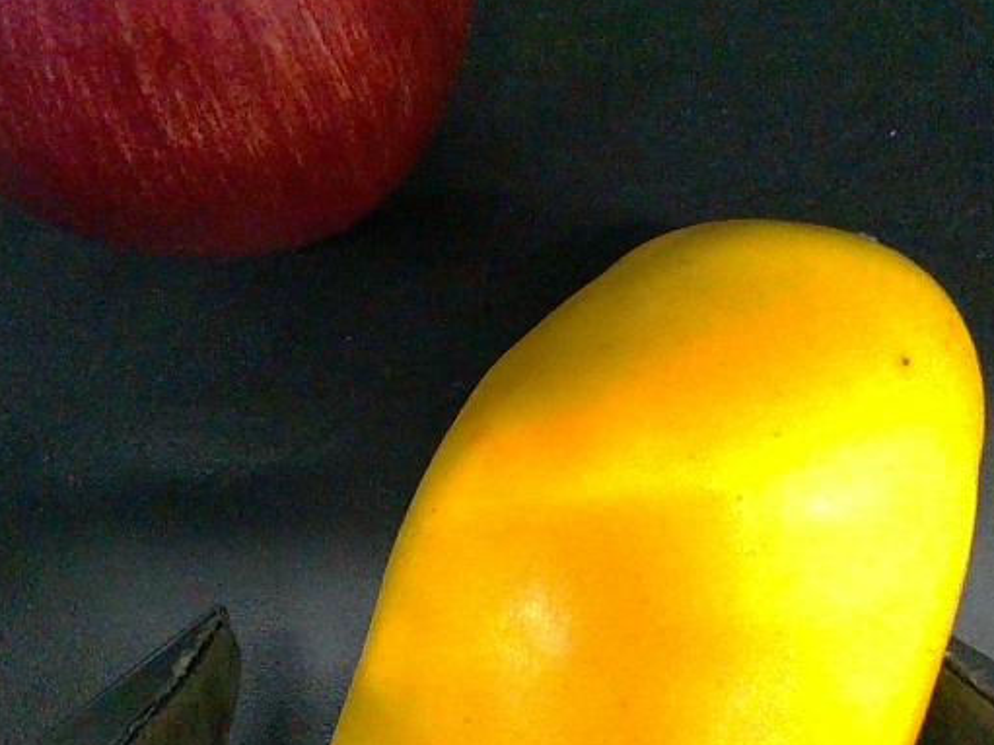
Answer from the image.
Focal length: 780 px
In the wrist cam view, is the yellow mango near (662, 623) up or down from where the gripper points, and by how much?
Up by 0.8 inches
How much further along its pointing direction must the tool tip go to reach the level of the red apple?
0.3 inches
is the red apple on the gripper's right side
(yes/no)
No
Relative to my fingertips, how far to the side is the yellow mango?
Right by 0.4 inches
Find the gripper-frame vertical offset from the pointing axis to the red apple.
Up by 2.4 inches
